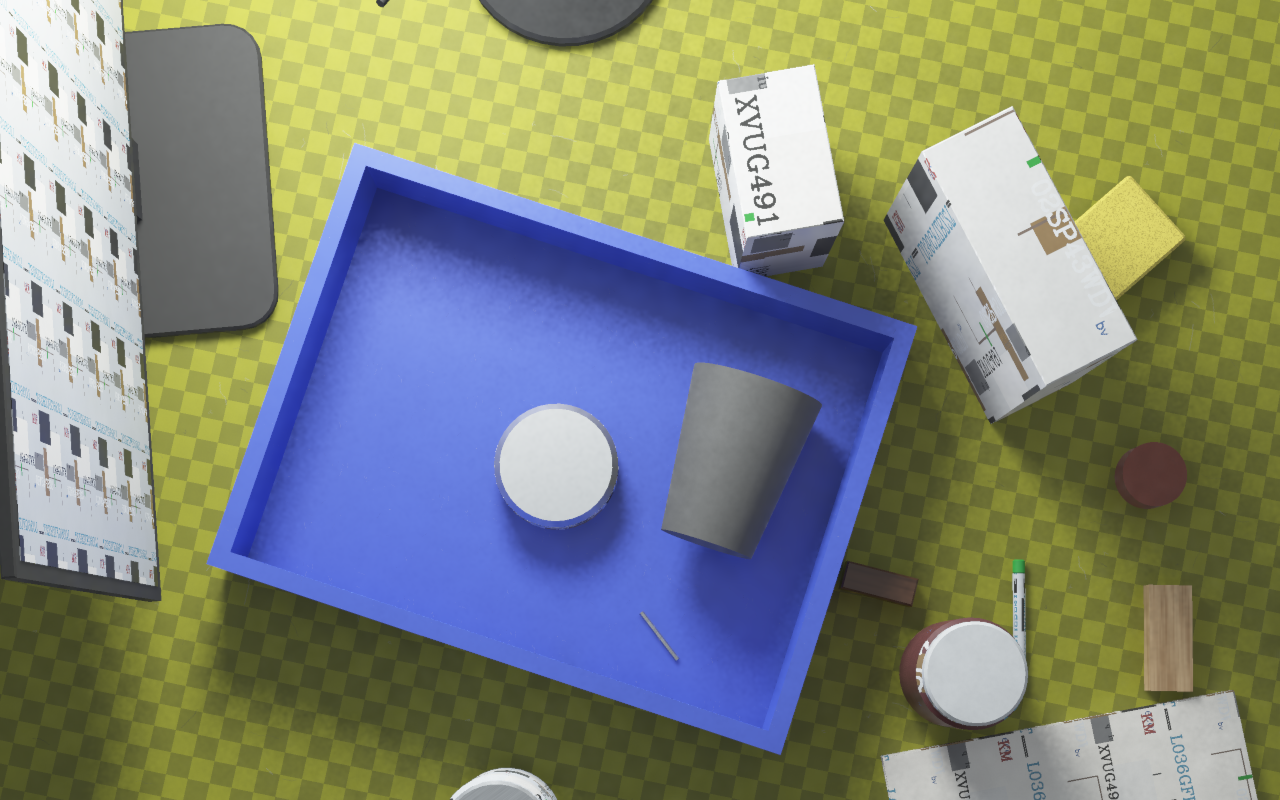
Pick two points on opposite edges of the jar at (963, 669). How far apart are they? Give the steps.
Real span ≈ 7.0 cm
Edges: (963, 618), (963, 728)
Span in the image = 728 − 618 = 110 px
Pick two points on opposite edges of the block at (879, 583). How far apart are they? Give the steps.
Real span ≈ 5.1 cm
Edges: (842, 574), (914, 593)
Span in the image = √((914 − 842)² + (593 − 574)²) = 74 px
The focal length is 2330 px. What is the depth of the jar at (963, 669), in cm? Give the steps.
Depth = focal length × real span ÷ span in the image = 2330 × 7.0 ÷ 110 = 148.3 cm
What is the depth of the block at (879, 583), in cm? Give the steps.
Depth = focal length × real span ÷ span in the image = 2330 × 5.1 ÷ 74 = 160.6 cm
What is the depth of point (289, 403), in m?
1.586
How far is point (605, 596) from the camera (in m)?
1.618
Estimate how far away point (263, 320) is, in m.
1.634
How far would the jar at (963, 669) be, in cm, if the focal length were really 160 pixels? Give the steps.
Depth = focal length × real span ÷ span in the image = 160 × 7.0 ÷ 110 = 10.2 cm
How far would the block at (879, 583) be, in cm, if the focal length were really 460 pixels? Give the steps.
Depth = focal length × real span ÷ span in the image = 460 × 5.1 ÷ 74 = 31.7 cm
